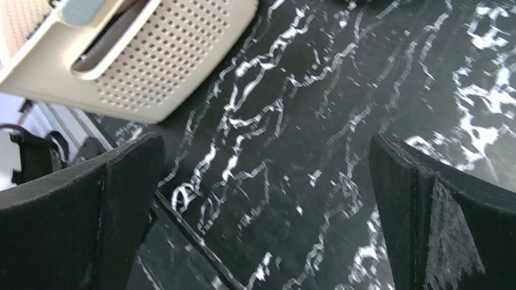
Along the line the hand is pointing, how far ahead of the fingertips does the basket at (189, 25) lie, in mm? 215
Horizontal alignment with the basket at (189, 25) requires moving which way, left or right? left
